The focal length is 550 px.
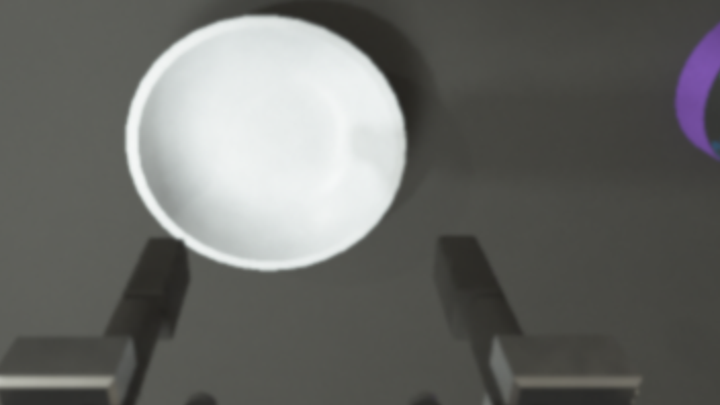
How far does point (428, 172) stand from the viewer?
0.713 feet

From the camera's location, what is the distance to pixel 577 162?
221mm

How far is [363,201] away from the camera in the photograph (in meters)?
0.203

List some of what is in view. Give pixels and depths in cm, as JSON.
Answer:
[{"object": "bowl", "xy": [266, 142], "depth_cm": 20.0}]

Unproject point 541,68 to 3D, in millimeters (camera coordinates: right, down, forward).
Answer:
(63, -48, 200)

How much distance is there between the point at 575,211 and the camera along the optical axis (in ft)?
0.762

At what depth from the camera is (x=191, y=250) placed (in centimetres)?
22.5

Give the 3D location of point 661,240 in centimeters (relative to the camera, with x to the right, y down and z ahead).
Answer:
(12.1, 1.4, 24.3)

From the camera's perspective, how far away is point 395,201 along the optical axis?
22.2cm

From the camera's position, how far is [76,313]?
0.237 meters

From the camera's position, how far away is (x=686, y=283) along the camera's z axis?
0.255 m
